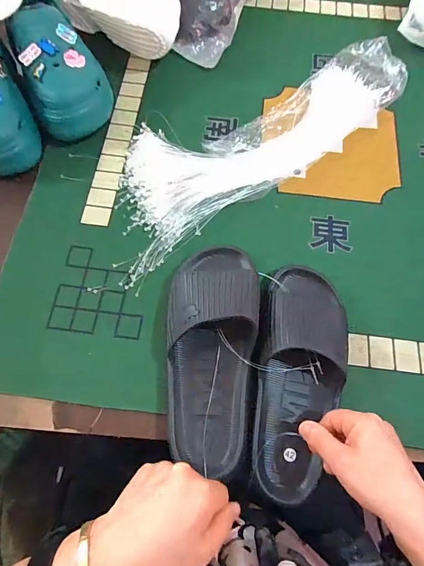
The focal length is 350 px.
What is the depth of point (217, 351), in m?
0.366
